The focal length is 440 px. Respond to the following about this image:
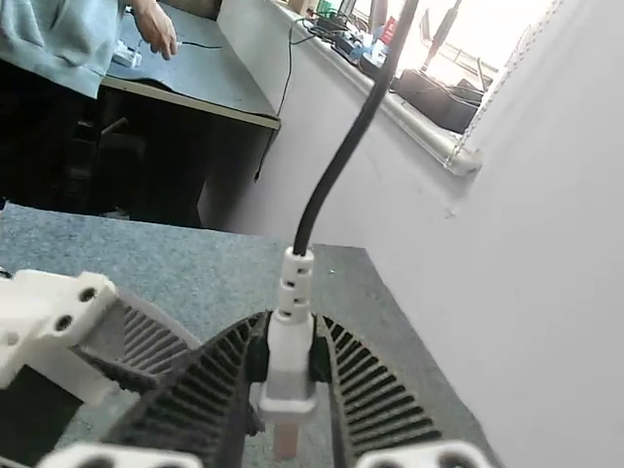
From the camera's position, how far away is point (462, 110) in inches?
29.89

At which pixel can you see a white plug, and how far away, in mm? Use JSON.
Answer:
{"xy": [290, 370], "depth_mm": 116}

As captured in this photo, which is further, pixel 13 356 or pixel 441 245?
pixel 441 245

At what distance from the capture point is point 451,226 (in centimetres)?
70.0

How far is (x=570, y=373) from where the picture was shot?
1.687 ft

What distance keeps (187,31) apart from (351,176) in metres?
1.166

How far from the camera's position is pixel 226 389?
0.299 feet

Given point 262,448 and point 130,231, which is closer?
point 262,448

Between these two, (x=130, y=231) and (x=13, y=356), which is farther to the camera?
(x=130, y=231)

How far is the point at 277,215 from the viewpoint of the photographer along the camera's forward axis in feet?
4.064

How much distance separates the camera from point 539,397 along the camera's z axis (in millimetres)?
541

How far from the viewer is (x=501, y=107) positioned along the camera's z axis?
2.148 ft

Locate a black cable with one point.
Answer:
(344, 146)

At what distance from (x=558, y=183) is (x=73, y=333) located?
583 millimetres

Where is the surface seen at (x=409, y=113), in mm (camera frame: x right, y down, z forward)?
(156, -215, 781)

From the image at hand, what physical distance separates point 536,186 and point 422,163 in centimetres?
22.6

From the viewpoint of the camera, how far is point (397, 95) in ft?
2.809

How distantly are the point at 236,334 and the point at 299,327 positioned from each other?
0.016m

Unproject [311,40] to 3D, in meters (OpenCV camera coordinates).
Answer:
(-0.028, -0.519, 1.179)
